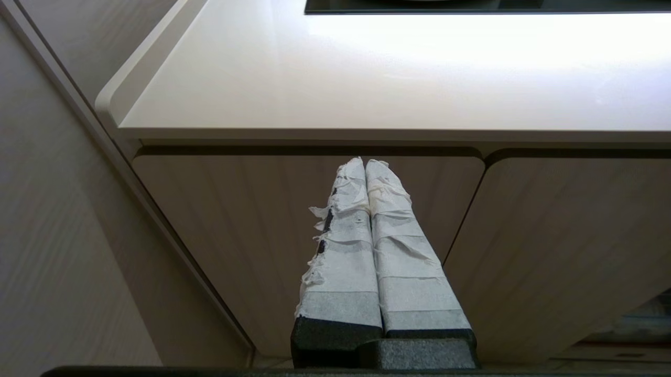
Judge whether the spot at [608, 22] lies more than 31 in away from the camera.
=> No
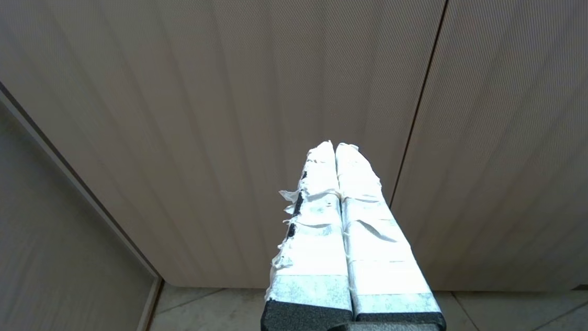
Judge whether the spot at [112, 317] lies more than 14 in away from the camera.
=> Yes
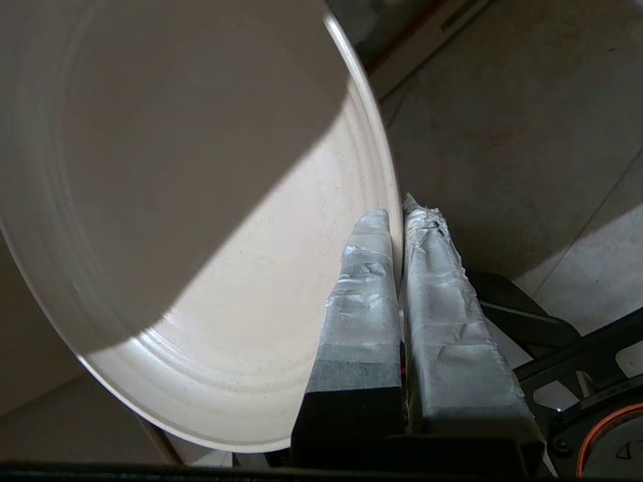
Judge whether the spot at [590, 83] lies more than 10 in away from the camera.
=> Yes
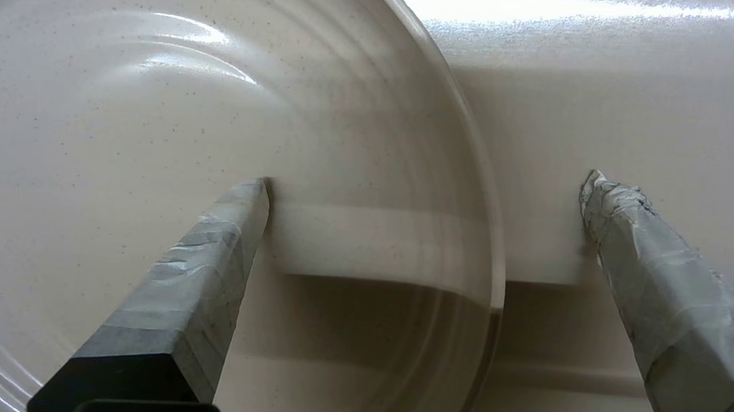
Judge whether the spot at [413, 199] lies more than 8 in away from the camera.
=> No
